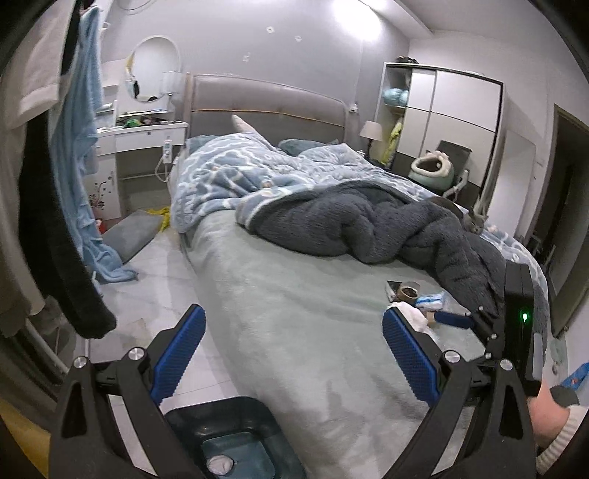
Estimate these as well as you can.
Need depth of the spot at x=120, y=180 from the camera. 1193 mm
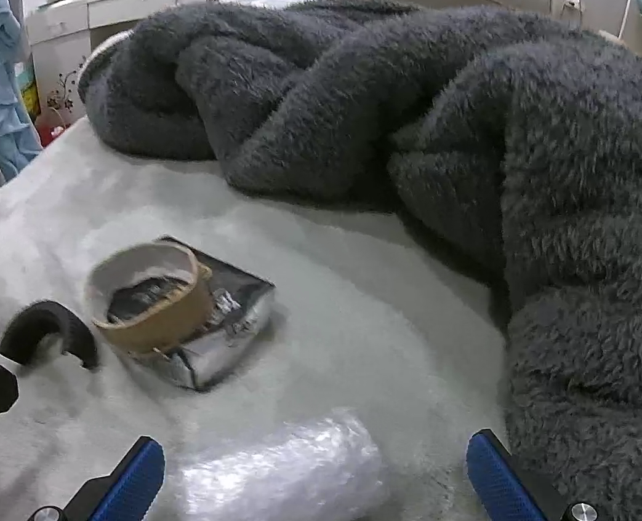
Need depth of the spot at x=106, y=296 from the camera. 144 mm
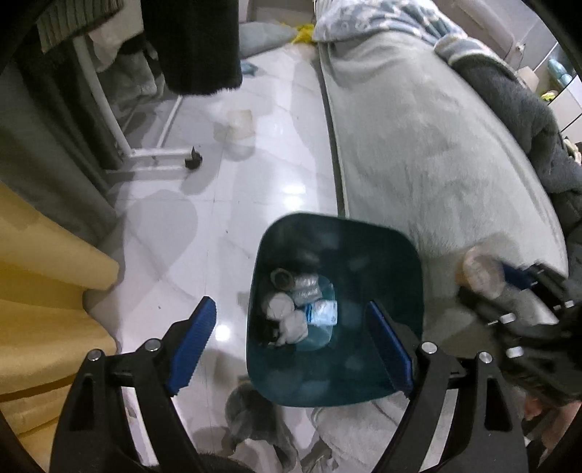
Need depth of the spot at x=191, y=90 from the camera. 277 mm
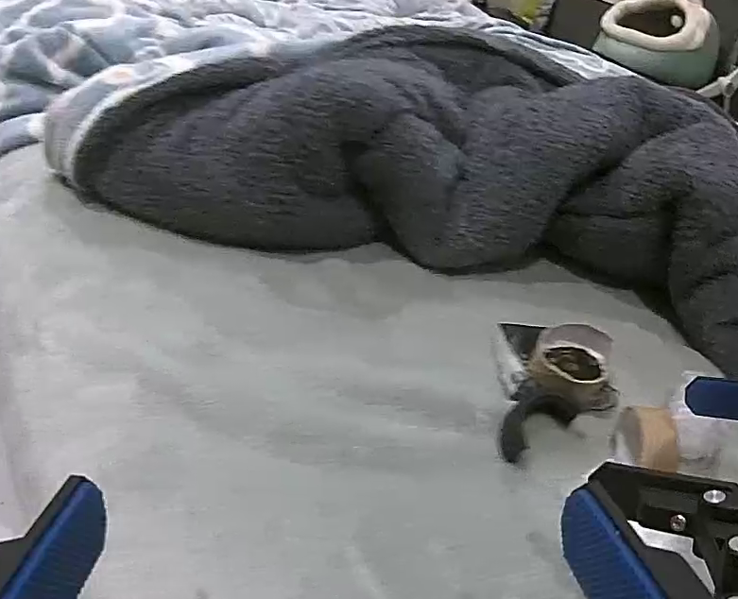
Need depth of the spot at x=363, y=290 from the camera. 392 mm
